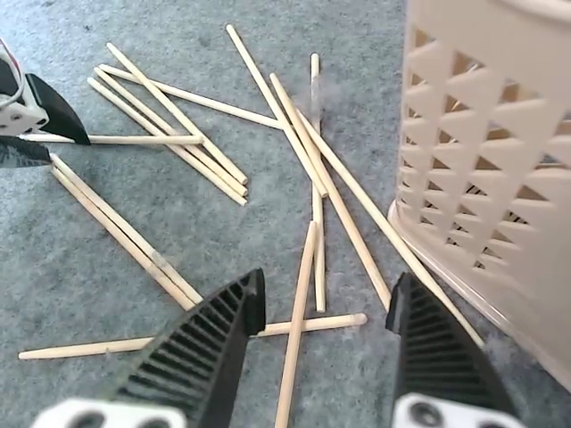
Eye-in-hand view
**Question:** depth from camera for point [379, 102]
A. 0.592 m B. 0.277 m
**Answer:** B. 0.277 m

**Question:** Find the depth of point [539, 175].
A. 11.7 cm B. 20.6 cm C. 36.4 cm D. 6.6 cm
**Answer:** A. 11.7 cm

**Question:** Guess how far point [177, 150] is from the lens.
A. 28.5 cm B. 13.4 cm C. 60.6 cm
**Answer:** A. 28.5 cm

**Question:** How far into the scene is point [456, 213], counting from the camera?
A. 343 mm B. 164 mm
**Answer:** B. 164 mm

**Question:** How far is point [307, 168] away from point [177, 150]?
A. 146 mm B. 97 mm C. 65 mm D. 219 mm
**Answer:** B. 97 mm

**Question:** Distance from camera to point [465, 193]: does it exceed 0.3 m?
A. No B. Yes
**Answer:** A. No

